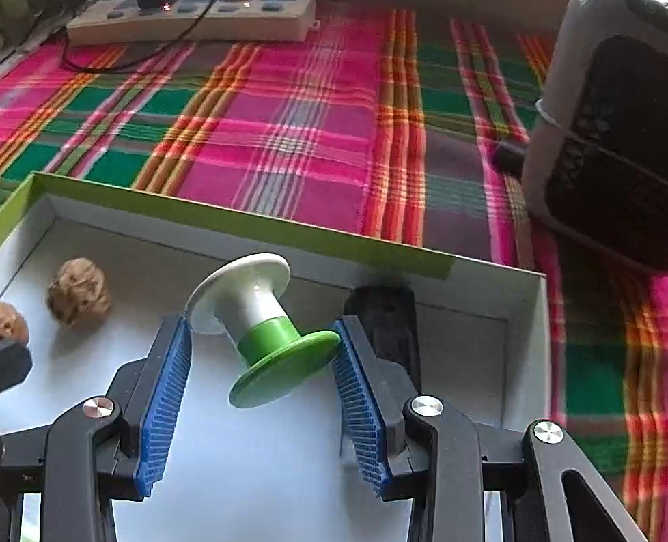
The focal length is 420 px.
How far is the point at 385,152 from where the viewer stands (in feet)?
0.78

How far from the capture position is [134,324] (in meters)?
0.16

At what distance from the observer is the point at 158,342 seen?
0.329 feet

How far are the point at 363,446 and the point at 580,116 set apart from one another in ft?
0.51

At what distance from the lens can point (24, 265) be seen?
174 millimetres

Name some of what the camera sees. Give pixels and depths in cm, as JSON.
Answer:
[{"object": "spool", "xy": [260, 327], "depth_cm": 10.8}]

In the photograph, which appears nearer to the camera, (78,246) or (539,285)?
(539,285)

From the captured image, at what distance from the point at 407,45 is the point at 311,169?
191mm

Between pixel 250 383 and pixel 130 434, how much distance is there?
36 millimetres

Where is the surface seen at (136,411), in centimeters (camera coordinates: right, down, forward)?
(-3.9, 3.0, 7.6)

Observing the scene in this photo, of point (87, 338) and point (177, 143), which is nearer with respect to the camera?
point (87, 338)

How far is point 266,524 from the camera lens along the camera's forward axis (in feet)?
0.41

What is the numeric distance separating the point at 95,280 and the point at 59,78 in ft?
0.87

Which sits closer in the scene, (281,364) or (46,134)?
(281,364)

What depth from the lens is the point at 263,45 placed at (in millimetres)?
314

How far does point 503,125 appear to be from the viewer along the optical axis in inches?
10.29

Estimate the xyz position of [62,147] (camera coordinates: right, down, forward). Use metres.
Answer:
(-0.180, -0.080, 0.230)

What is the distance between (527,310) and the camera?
152 millimetres
